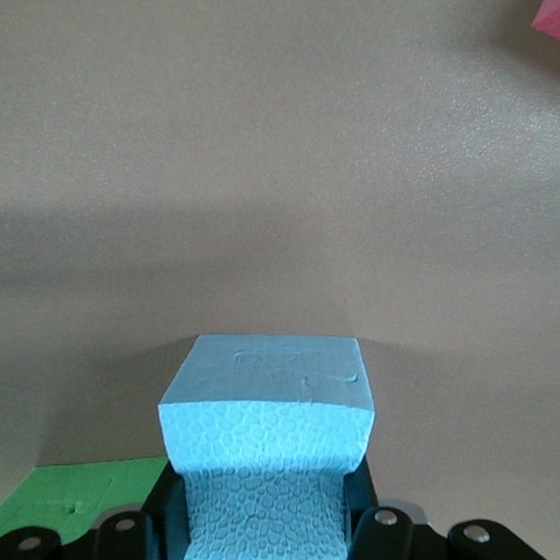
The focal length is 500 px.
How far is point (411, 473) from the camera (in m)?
0.204
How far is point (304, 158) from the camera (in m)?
0.177
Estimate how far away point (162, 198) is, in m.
0.180
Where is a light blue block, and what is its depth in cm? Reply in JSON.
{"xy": [267, 417], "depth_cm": 13.5}
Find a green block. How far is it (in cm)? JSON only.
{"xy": [62, 498], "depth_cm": 17.9}
